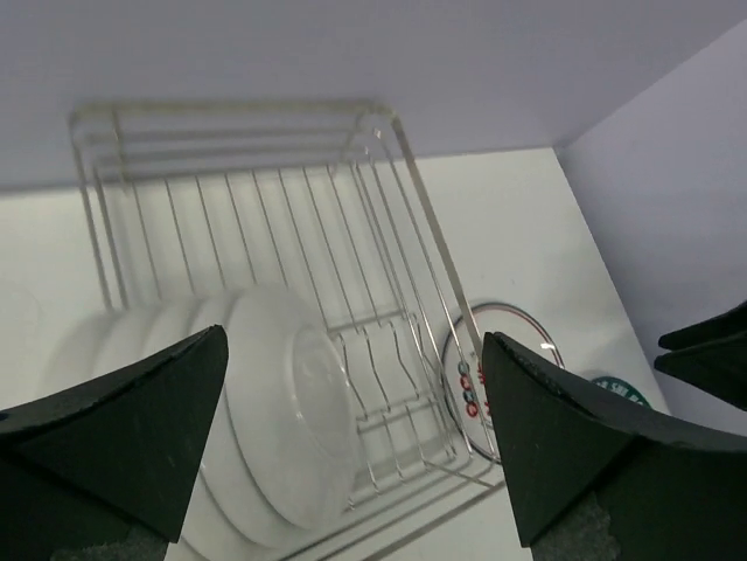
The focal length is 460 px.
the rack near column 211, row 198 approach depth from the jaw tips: 12 inches
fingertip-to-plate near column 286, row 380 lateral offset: 2 inches left
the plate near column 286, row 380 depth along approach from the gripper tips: 3 inches
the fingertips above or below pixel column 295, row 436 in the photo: above
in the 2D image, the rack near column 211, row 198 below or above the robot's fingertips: above
